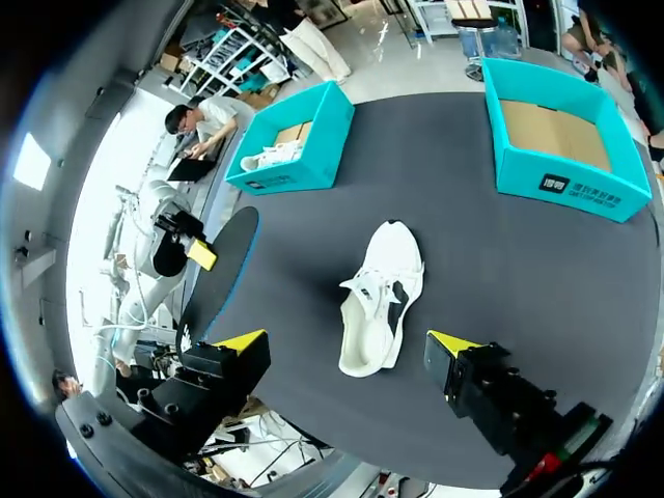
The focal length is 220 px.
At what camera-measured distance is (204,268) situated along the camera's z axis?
0.808 ft

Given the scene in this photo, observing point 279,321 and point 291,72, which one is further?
point 291,72

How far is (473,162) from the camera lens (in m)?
0.381

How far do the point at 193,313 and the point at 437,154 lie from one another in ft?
1.785

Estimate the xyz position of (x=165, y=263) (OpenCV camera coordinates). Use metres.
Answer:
(-0.296, 0.013, 0.261)

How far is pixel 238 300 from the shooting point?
2.161ft

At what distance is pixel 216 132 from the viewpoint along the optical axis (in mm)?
1300

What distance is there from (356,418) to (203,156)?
175.8 cm

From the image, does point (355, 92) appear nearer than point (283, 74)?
Yes

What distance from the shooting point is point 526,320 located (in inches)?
11.01

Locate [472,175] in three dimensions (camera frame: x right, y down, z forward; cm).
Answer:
(25.8, -16.5, 37.9)

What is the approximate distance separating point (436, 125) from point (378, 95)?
5.377 feet

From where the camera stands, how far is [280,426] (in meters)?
1.335

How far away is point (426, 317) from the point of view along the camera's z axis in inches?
14.78

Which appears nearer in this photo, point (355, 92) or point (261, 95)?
point (355, 92)

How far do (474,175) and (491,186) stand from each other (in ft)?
0.138

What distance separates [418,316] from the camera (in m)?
0.383
